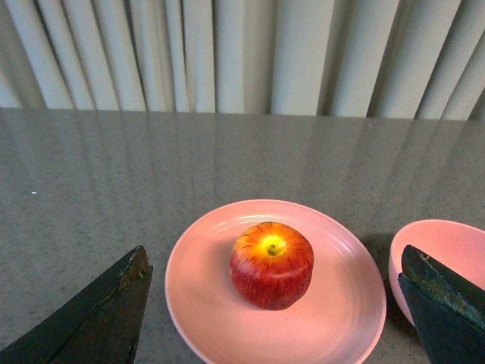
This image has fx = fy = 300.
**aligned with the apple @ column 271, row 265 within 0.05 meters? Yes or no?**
No

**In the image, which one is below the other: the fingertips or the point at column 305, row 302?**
The point at column 305, row 302 appears below the fingertips in the image.

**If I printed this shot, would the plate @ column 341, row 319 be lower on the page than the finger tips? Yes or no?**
Yes.

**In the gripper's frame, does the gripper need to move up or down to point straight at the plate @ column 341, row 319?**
It's down in the gripper's frame.

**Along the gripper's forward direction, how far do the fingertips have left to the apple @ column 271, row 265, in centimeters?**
9.2 centimeters.

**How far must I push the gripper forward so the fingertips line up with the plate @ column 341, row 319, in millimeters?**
91 millimeters more.

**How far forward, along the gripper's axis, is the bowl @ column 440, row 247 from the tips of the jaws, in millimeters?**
Approximately 153 millimeters.

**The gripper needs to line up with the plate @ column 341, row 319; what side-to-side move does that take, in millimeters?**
That's 77 millimeters to the right.

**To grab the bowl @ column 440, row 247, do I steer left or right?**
It's right for the bowl @ column 440, row 247.

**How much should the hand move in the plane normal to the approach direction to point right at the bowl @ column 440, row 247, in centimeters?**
Shift 19.1 centimeters to the right and 13.5 centimeters down.

